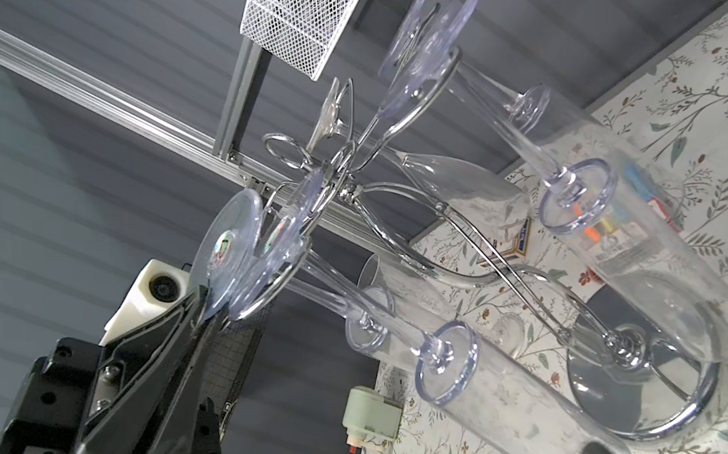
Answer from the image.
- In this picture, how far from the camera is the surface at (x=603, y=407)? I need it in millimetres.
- around 365 mm
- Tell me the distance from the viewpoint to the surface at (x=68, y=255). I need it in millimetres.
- around 752 mm
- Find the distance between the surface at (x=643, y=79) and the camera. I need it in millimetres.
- around 507 mm
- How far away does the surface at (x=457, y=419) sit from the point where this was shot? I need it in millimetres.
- around 215 mm
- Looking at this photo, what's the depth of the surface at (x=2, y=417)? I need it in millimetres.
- around 639 mm
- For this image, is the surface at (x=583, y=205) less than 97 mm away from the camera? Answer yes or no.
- no
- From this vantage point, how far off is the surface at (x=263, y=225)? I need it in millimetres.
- around 209 mm
